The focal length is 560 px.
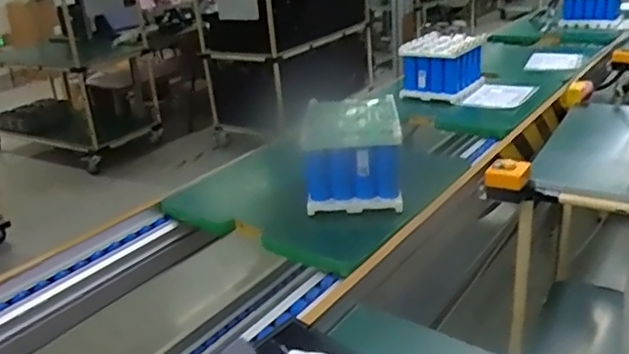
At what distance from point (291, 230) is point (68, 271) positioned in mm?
415

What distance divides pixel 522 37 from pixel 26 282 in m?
2.033

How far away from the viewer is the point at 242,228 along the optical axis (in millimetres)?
1077

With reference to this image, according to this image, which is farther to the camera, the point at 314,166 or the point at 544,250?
the point at 544,250

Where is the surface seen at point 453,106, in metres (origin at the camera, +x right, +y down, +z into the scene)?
(0.396, -0.200, 1.615)

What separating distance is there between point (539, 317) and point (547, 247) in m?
0.218

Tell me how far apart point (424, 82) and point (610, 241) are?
1047mm

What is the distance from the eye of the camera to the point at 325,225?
1051mm

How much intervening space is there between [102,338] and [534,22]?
2.028m

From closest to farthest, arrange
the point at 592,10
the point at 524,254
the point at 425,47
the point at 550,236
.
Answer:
the point at 524,254
the point at 425,47
the point at 550,236
the point at 592,10

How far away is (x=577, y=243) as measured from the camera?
180.2 centimetres

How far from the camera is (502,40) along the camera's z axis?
2238mm

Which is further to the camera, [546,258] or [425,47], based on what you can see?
[546,258]

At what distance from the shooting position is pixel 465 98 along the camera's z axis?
160.1 centimetres

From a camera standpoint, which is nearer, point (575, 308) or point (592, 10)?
point (575, 308)

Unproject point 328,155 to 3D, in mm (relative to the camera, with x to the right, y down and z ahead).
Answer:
(25, -38, 1006)

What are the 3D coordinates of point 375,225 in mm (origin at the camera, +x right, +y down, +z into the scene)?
(112, 89, 1045)

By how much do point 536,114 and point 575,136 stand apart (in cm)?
20.8

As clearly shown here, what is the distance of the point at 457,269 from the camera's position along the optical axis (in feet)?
4.804

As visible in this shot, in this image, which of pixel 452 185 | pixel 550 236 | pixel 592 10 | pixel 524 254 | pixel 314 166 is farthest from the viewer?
pixel 592 10

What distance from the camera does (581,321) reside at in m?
1.704

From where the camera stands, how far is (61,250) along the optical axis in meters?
1.043

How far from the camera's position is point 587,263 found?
7.040ft
